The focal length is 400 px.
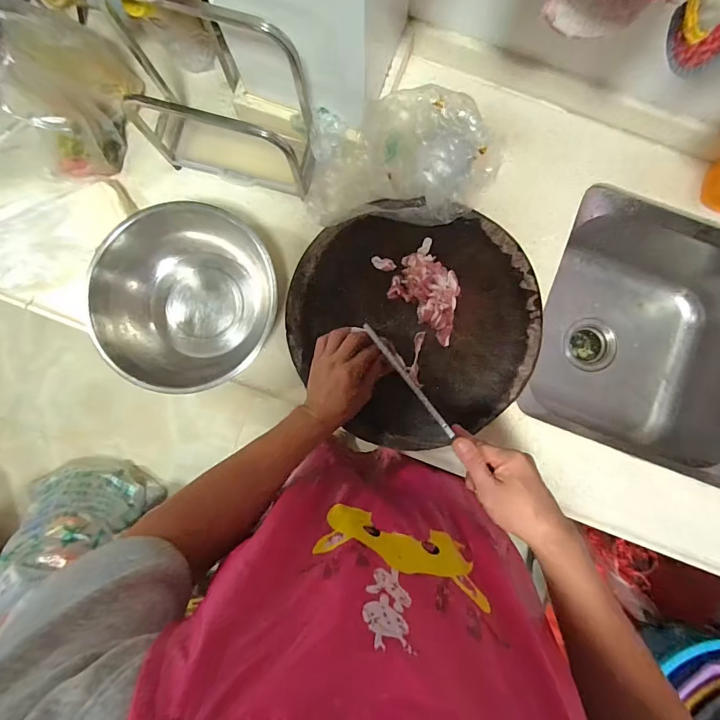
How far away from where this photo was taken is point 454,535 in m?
0.43

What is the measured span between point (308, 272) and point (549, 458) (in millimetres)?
455

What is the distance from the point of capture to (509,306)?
22.20 inches

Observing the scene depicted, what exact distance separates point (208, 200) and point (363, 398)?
1.305 ft

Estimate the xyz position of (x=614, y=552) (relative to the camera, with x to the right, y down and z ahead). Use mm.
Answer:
(646, 485, 1023)

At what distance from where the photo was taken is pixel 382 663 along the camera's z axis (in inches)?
8.88

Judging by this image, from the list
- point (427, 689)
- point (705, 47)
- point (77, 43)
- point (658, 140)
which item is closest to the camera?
point (427, 689)

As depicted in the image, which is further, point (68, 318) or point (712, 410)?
point (712, 410)

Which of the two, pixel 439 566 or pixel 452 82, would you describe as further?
pixel 452 82

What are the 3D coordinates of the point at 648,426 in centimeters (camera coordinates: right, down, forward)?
(57.5, 12.9, 79.1)

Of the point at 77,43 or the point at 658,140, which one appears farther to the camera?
the point at 658,140

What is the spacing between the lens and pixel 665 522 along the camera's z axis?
0.60 m

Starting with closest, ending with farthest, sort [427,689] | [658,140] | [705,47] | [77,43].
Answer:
[427,689], [705,47], [77,43], [658,140]

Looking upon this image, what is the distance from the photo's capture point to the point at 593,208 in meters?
0.64

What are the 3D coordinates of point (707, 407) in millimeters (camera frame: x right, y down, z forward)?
(637, 84, 725)

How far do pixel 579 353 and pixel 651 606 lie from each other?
0.60 meters

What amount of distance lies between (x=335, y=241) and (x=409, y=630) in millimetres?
475

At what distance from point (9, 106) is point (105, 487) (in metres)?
1.09

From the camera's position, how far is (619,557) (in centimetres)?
102.4

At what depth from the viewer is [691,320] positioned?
79.1 cm

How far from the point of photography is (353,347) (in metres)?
0.51

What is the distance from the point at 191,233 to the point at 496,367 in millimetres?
482

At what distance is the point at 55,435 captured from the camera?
4.950 feet
